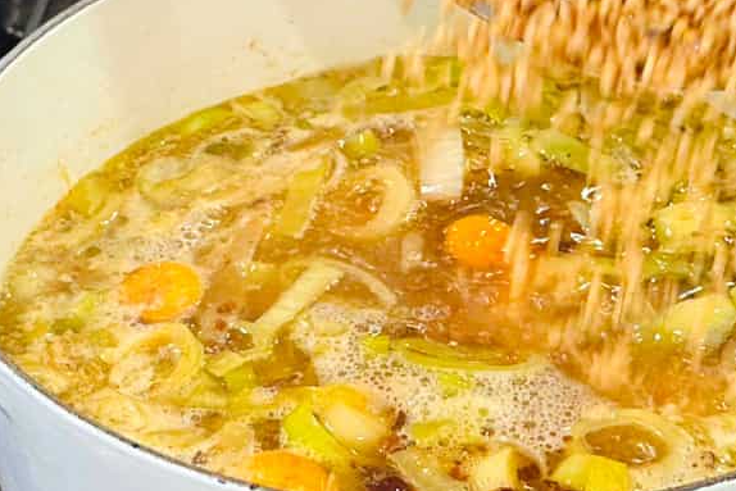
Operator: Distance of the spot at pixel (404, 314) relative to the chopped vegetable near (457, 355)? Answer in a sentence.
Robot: The chopped vegetable near (457, 355) and the spot at pixel (404, 314) are 0.031 m apart.
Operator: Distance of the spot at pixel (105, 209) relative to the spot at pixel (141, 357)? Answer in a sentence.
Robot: The spot at pixel (141, 357) and the spot at pixel (105, 209) are 0.078 m apart.
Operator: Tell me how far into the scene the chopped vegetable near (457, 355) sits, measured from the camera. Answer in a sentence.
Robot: The picture puts the chopped vegetable near (457, 355) at a depth of 0.692 m.
